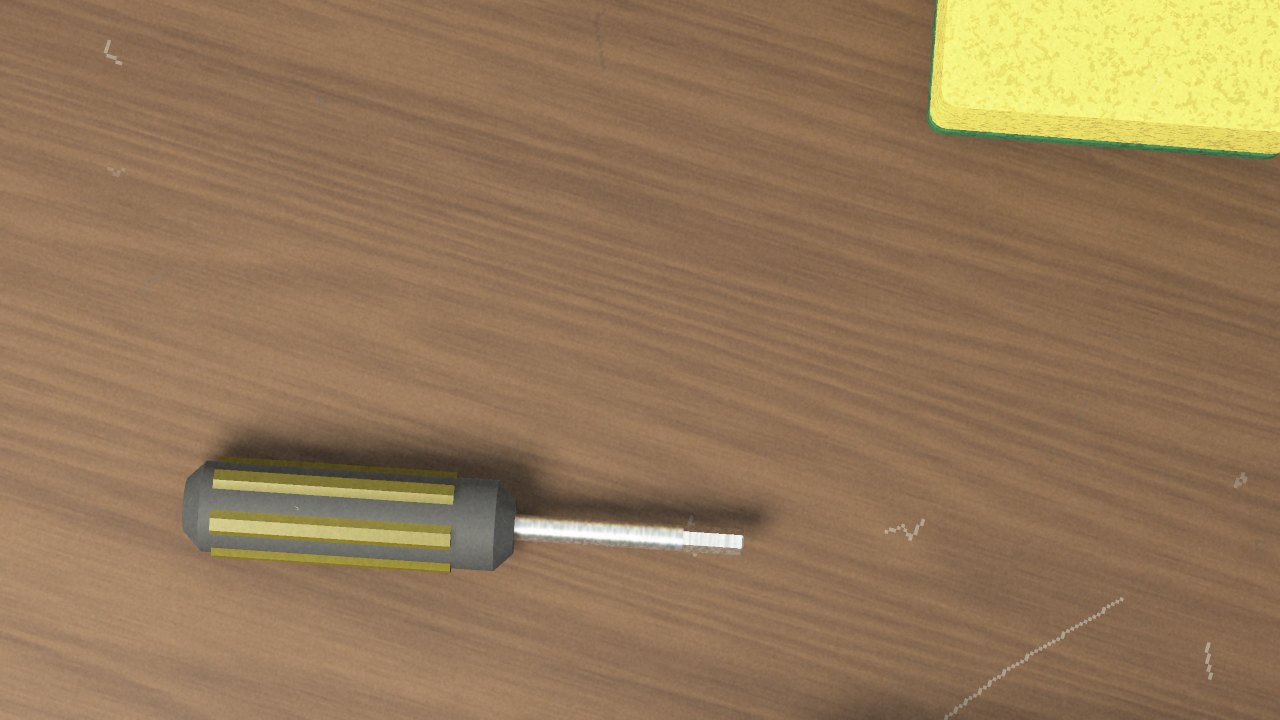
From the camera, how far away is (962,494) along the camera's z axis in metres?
0.592

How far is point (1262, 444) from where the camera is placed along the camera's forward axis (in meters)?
0.592

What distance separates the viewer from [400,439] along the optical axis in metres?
0.593

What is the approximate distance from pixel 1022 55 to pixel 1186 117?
0.028 metres

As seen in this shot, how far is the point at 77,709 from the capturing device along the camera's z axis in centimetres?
58.9

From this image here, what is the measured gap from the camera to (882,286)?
595 mm

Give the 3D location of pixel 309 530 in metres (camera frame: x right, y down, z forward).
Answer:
(-0.054, 0.028, 0.576)

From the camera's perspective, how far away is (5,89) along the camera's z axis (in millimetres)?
598

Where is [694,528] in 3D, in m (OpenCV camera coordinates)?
(0.009, 0.028, 0.583)

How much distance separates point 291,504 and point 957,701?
0.115 metres

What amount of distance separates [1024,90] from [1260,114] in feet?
0.124

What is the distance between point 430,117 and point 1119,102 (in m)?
0.117

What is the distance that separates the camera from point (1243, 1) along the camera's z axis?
565 mm

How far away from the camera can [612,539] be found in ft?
1.907

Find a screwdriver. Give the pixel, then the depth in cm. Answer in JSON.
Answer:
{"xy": [393, 518], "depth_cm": 57.6}
